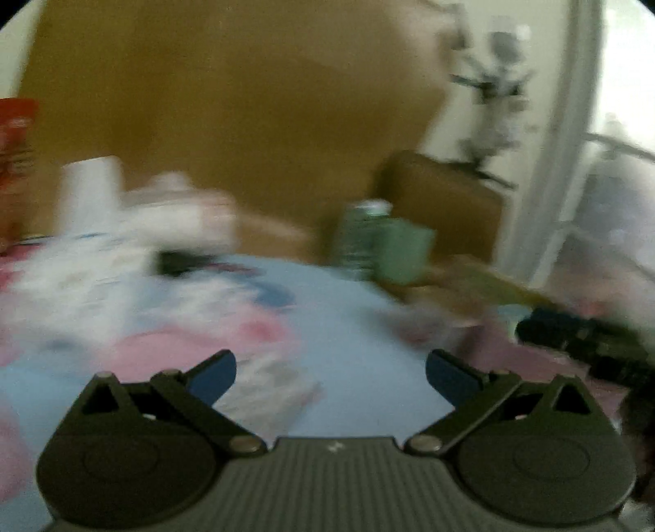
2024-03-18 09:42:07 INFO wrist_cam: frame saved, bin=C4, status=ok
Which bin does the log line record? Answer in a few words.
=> Bin C4
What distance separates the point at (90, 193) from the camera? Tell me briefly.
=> Close to 16.2 cm.
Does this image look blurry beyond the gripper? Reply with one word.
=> Yes
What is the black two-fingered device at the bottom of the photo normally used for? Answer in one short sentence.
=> It is used to grasp and hold objects.
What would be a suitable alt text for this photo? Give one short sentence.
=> A black two-fingered gripper reaches over a cluttered light blue surface with a large brown panel behind it.
